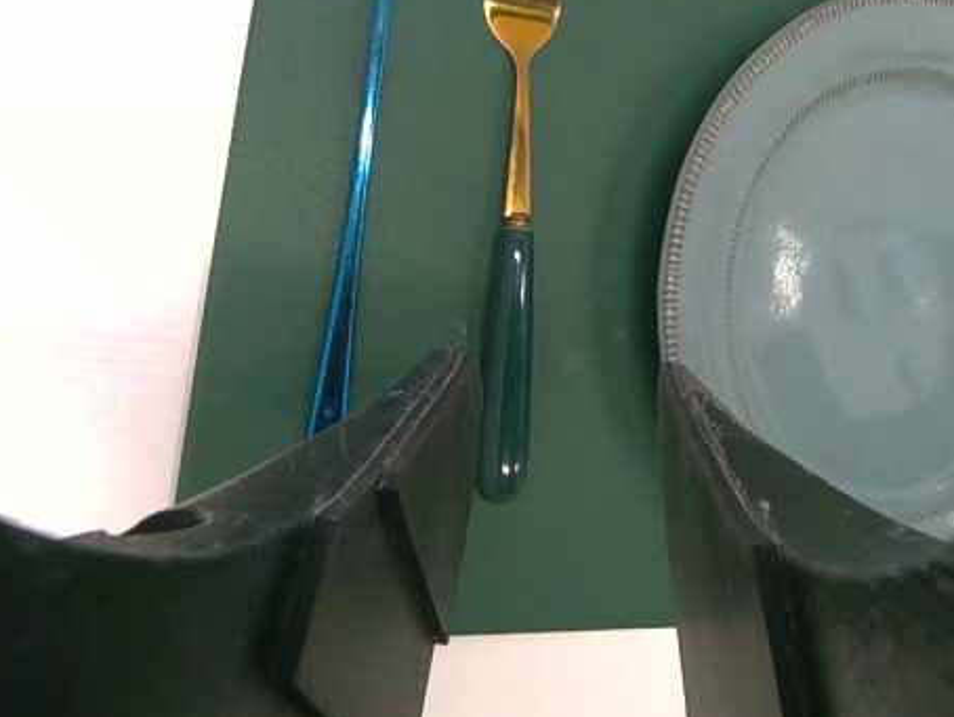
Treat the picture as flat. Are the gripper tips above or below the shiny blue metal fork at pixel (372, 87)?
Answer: below
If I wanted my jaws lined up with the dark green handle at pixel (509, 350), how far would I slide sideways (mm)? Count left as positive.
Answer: +21
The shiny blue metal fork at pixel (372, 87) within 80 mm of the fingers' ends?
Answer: no
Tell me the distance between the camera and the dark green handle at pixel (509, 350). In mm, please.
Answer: 246
